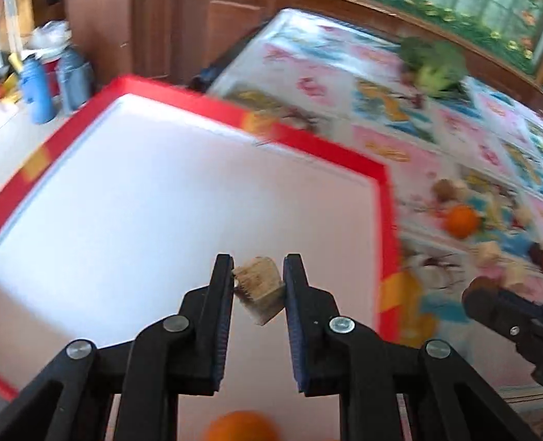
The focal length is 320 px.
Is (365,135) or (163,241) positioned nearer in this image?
(163,241)

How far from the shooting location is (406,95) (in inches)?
17.43

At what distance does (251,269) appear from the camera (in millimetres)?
112

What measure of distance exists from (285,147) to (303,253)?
0.337 ft

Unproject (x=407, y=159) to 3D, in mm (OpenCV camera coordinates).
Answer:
(156, -65, 333)

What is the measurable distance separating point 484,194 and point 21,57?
2.092 m

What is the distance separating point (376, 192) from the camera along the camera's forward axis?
27.2 centimetres

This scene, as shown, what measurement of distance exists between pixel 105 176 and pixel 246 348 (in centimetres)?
15.8

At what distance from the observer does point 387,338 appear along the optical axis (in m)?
0.176

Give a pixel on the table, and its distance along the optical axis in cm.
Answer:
(440, 124), 41.0 cm

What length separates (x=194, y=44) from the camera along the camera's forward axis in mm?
1315

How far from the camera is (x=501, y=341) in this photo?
0.208 metres

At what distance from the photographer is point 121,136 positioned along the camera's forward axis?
24.0 centimetres

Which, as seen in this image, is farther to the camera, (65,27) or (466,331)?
(65,27)

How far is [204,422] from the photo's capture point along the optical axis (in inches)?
5.52

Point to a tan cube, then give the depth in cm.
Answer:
(260, 293), 10.8 cm

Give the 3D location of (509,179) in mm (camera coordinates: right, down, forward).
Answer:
(346, -48, 365)

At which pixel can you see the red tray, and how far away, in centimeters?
(167,103), 26.6 centimeters

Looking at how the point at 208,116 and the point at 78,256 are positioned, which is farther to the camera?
the point at 208,116

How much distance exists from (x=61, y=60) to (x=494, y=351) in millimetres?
1717
